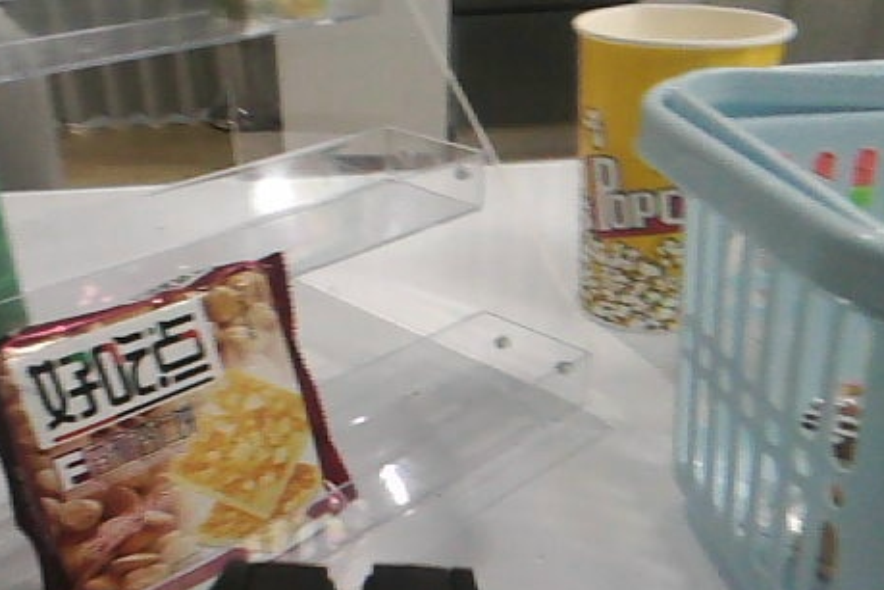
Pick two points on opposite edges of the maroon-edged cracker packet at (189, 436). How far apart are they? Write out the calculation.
Actual size ≈ 13.7 cm
Endpoints: (14, 504), (314, 388)
Size in pixels = sqrt((314 - 14)^2 + (504 - 388)^2) = 322 px
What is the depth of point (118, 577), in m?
0.36
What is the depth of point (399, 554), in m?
0.43
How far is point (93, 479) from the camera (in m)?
0.35
